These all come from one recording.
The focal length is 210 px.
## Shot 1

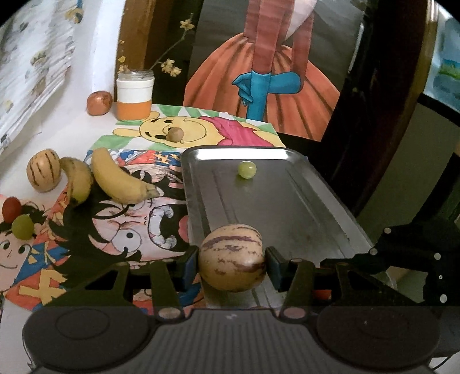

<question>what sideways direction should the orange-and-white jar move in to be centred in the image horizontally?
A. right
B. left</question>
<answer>A</answer>
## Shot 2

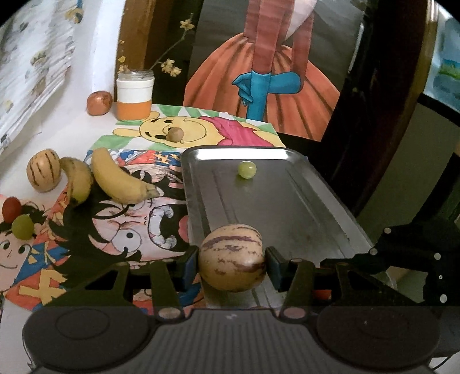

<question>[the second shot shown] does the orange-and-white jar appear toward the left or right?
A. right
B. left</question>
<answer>B</answer>
